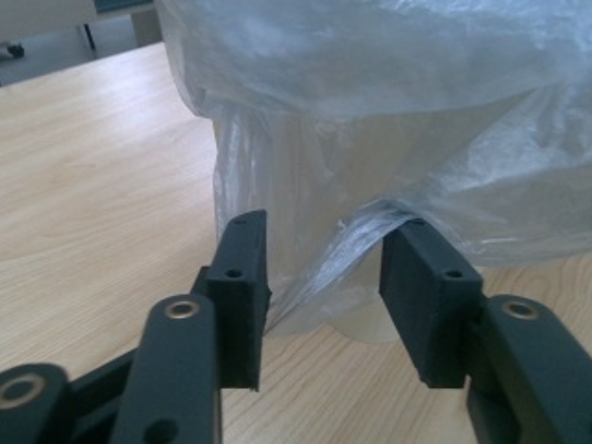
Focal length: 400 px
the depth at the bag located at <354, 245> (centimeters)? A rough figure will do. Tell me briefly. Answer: From the viewpoint of this photo, the bag located at <354, 245> is 10 cm away.
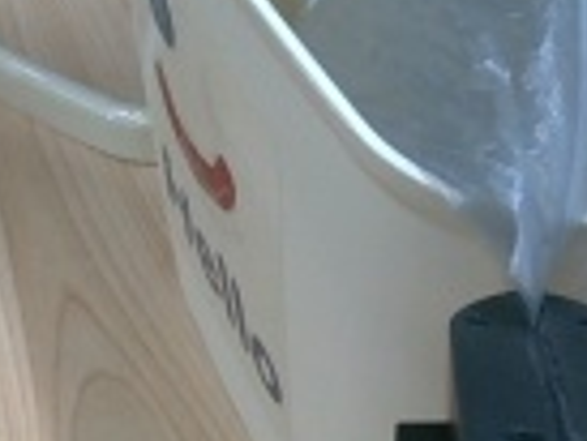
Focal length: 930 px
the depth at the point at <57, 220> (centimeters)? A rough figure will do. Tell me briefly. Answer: From the viewpoint of this photo, the point at <57, 220> is 29 cm away.
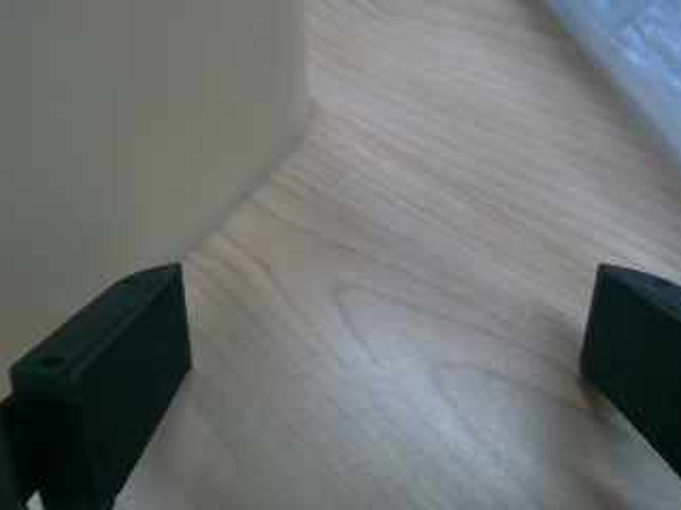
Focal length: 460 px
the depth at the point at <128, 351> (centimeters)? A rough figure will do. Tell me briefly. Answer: From the viewpoint of this photo, the point at <128, 351> is 7 cm away.
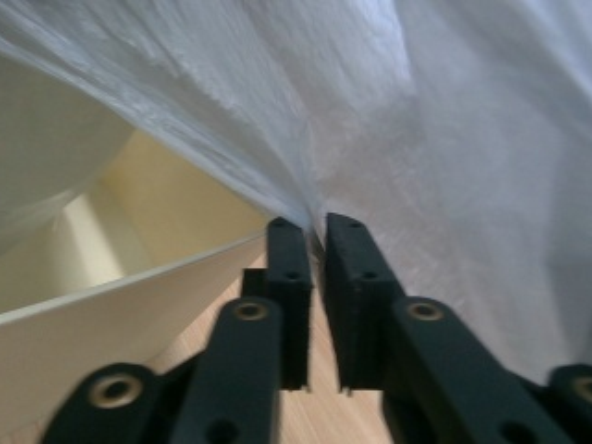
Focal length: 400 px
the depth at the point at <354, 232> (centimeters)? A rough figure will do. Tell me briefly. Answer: From the viewpoint of this photo, the point at <354, 232> is 9 cm away.
